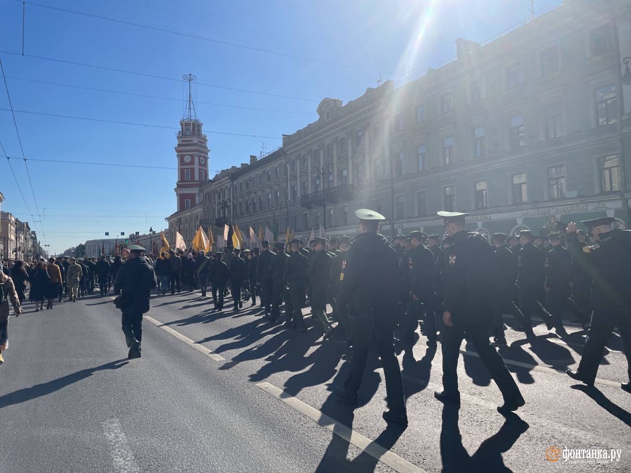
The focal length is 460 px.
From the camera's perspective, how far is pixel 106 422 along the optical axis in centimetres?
449

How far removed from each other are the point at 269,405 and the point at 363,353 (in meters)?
1.14

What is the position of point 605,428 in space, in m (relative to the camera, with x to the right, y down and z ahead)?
(2.56, 1.69, 4.08)

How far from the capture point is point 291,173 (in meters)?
49.8

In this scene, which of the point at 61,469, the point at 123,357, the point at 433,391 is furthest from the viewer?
the point at 123,357

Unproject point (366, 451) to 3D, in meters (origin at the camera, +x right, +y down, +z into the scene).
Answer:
(0.41, 1.74, 3.75)

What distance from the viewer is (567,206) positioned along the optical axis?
2339 cm

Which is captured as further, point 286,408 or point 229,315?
point 229,315

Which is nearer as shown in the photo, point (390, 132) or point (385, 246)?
point (385, 246)

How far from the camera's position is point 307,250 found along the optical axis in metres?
13.0

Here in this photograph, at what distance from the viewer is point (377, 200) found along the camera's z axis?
1480 inches

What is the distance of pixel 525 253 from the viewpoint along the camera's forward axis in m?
8.95

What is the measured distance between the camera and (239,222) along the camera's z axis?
62.0 metres

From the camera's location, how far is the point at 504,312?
34.6ft

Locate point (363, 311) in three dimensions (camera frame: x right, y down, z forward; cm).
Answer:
(47, 74, 457)

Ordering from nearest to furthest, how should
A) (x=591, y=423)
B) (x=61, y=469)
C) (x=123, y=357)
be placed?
(x=61, y=469), (x=591, y=423), (x=123, y=357)

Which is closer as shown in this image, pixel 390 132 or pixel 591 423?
pixel 591 423

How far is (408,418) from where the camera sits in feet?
14.8

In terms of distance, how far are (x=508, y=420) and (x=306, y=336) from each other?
17.3ft

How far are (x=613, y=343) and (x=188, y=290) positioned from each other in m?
18.8

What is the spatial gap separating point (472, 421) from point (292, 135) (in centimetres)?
4716

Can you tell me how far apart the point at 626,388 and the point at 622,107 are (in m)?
20.5

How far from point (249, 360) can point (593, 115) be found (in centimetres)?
2247
